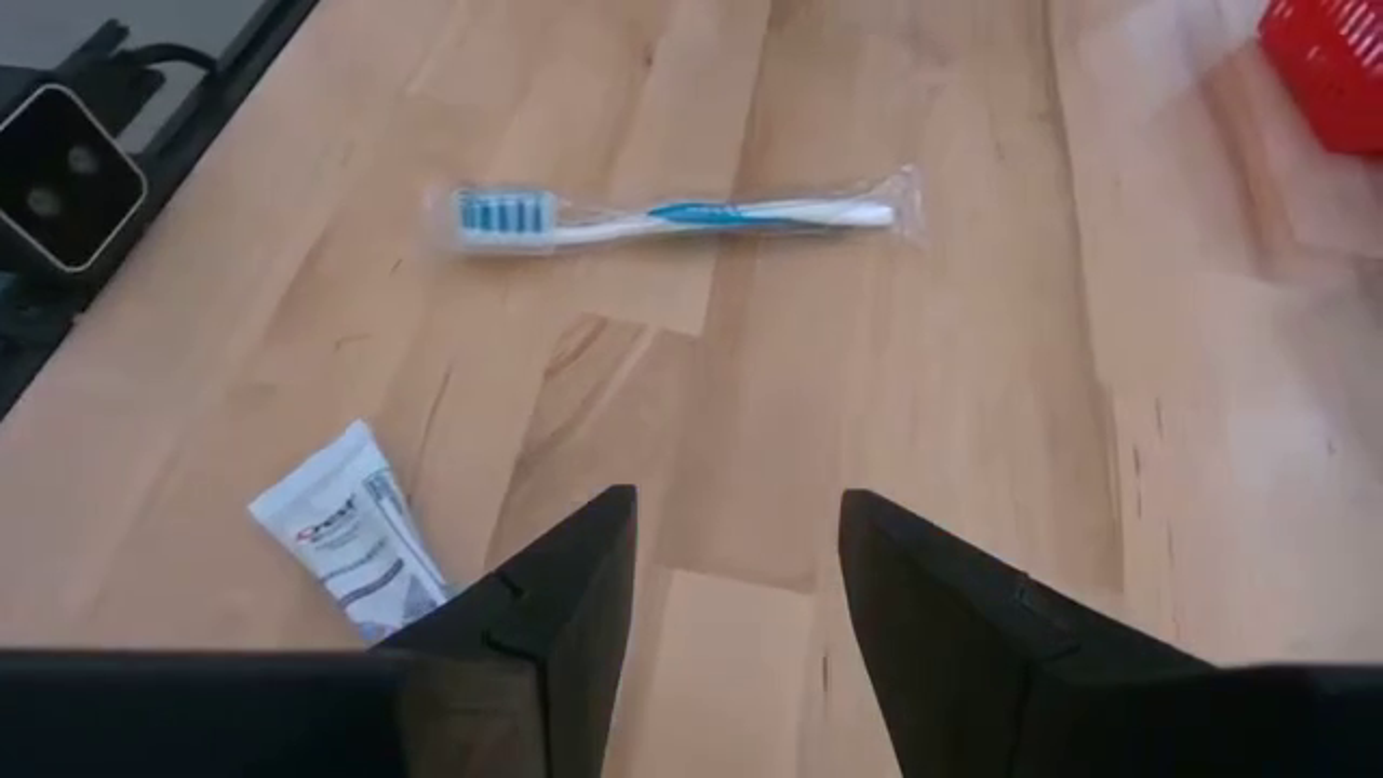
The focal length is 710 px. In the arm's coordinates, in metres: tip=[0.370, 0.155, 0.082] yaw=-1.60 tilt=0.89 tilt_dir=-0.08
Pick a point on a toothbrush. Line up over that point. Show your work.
Toothbrush: pixel (502, 219)
Where the gripper would land: (702, 638)
Gap right in the picture ≈ -0.068 m
Gap up in the picture ≈ 0.129 m
Picture right, in the arm's axes = (cos(yaw), sin(yaw)) = (cos(-1.60), sin(-1.60)) = (-0.029, -1.000)
Picture up, in the arm's axes = (-sin(yaw), cos(yaw)) = (1.000, -0.029)
Move = gap right × picture right + gap up × picture up = -0.068 × (-0.029, -1.000) + 0.129 × (1.000, -0.029) = (0.131, 0.064) m
New position = tip + move = (0.370, 0.155) + (0.131, 0.064) = (0.501, 0.219) m
Distance to move = √(0.131² + 0.064²) = 0.146 m
Lined up before the move (within 0.02 m)? 0.146 ≥ 0.02, so no
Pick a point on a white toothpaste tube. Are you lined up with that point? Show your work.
White toothpaste tube: pixel (333, 511)
Where the gripper would land: (702, 638)
Gap right in the picture ≈ -0.098 m
Gap up in the picture ≈ 0.026 m
Picture right, in the arm's axes = (cos(yaw), sin(yaw)) = (cos(-1.60), sin(-1.60)) = (-0.029, -1.000)
Picture up, in the arm's axes = (-sin(yaw), cos(yaw)) = (1.000, -0.029)
Move = gap right × picture right + gap up × picture up = -0.098 × (-0.029, -1.000) + 0.026 × (1.000, -0.029) = (0.029, 0.097) m
New position = tip + move = (0.370, 0.155) + (0.029, 0.097) = (0.399, 0.252) m
Distance to move = √(0.029² + 0.097²) = 0.101 m
Lined up (within 0.02 m)? 0.101 ≥ 0.02, so no
